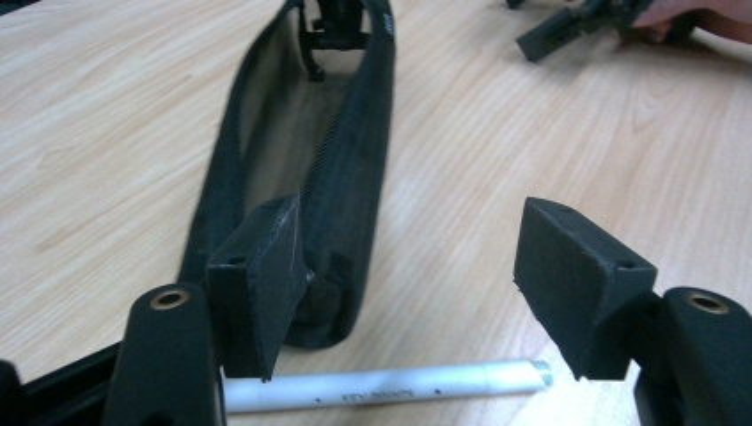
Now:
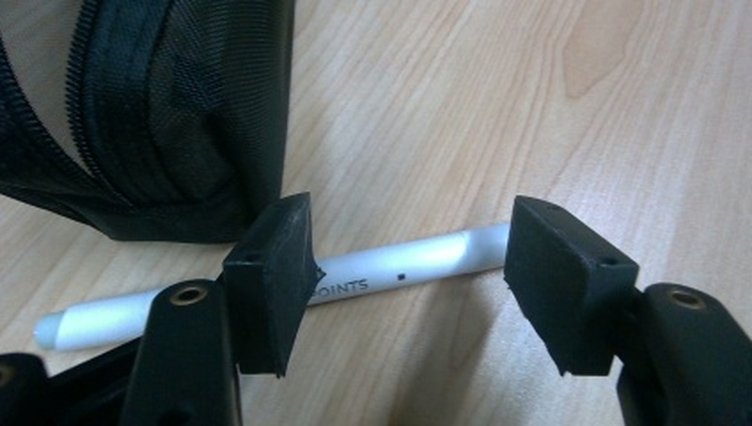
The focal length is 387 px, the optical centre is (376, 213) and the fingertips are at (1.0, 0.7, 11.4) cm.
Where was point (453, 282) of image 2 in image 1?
[473, 401]
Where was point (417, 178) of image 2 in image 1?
[452, 315]
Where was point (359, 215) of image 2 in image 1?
[407, 339]
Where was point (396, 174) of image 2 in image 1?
[437, 310]
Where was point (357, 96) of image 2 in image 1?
[413, 247]
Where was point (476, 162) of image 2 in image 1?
[495, 308]
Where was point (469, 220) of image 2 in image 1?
[487, 355]
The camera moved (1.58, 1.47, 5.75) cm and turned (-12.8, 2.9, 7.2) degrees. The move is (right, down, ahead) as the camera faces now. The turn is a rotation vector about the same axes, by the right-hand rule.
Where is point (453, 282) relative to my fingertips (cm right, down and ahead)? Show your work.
In image 1: (473, 401)
Lens distortion: small
With the camera's turn undone = (473, 401) rotated by (12.8, -2.9, -7.2) degrees = (462, 291)
Shift in x = 462 - 453 = 9 px, too small to triangulate
Depth: about 11.9 cm
Right of the camera = (x - centre x) * depth / focal length = (453 - 376) * 11.9 / 387 = 2.4 cm
Down from the camera = (y - centre y) * depth / focal length = (282 - 213) * 11.9 / 387 = 2.1 cm
Offset = (right, down, depth) - fingertips = (2.4, 2.1, 11.9) - (1.0, 0.7, 11.4) = (1.4, 1.4, 0.5) cm
Between the fingers? maybe
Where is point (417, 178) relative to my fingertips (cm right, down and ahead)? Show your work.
In image 1: (452, 315)
Lens distortion: small
With the camera's turn undone = (452, 315) rotated by (12.8, -2.9, -7.2) degrees = (436, 217)
Shift in y = 217 - 178 = 39 px
Pixels from centre = 217 - 213 = 4 px
Depth = (focal length * move down - pixels from centre * move ahead) / shift = (387 * 1.47 - 4 * 5.75) / 39 = (568.89 - 23) / 39 = 545.89 / 39 = 14.0 cm
Right of the camera = (x - centre x) * depth / focal length = (417 - 376) * 14.0 / 387 = 1.5 cm
Down from the camera = (y - centre y) * depth / focal length = (178 - 213) * 14.0 / 387 = -1.3 cm
Offset = (right, down, depth) - fingertips = (1.5, -1.3, 14.0) - (1.0, 0.7, 11.4) = (0.5, -2.0, 2.6) cm
Between the fingers? no
